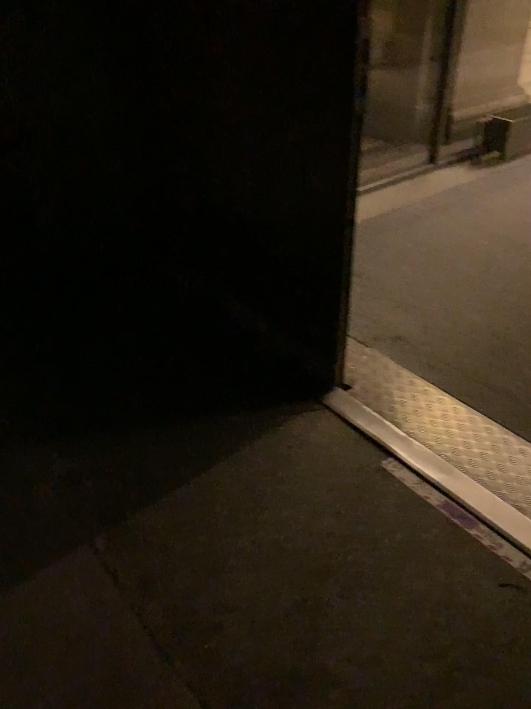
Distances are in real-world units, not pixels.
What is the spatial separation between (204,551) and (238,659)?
28 centimetres

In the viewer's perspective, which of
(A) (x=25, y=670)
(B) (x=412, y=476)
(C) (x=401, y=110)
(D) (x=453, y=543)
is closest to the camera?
(A) (x=25, y=670)

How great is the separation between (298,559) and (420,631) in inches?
12.6

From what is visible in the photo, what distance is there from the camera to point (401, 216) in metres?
3.29

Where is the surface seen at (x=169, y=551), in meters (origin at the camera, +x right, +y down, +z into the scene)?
(-0.24, 0.51, 1.48)

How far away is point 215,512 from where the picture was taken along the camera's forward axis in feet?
5.17

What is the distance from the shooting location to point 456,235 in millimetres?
3072

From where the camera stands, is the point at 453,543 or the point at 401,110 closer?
the point at 453,543

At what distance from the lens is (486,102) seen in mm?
4777

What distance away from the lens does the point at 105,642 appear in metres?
1.30

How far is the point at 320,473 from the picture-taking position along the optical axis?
5.51 ft

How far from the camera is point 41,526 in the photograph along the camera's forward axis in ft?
5.13

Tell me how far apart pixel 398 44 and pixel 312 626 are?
418cm

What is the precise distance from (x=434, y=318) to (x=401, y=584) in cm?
131

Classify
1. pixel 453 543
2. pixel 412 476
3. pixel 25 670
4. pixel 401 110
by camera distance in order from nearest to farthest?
1. pixel 25 670
2. pixel 453 543
3. pixel 412 476
4. pixel 401 110

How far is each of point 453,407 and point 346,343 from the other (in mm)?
479

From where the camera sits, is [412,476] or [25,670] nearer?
[25,670]

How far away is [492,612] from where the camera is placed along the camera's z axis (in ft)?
4.33

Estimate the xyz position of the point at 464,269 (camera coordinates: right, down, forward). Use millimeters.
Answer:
(945, -368, 2770)

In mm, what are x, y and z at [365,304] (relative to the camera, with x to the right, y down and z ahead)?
(434, -181, 2527)

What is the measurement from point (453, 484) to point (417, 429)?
0.84 ft

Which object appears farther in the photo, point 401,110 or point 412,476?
point 401,110

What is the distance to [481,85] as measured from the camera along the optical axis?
4699 millimetres
